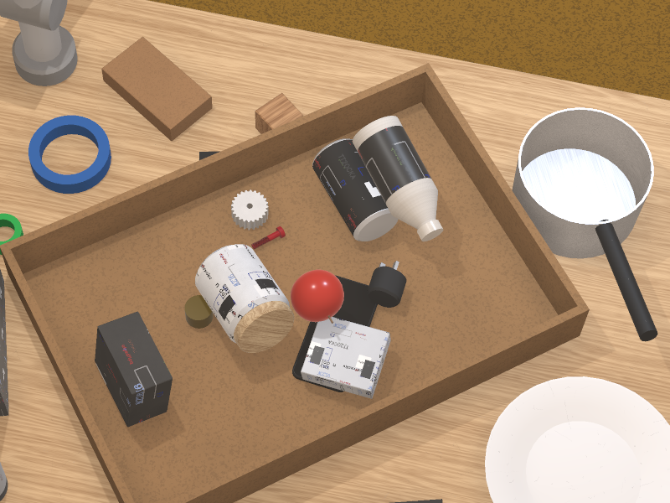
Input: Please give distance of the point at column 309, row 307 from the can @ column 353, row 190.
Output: about 0.19 metres
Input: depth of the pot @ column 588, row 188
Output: about 2.21 metres
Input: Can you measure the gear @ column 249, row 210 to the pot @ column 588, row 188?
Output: about 0.44 metres
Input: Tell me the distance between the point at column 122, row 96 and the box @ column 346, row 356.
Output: about 0.49 metres
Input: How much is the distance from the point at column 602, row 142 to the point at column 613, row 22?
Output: about 0.18 metres
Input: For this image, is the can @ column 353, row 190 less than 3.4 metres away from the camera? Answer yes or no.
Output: yes
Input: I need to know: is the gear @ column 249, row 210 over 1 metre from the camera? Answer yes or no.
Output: yes
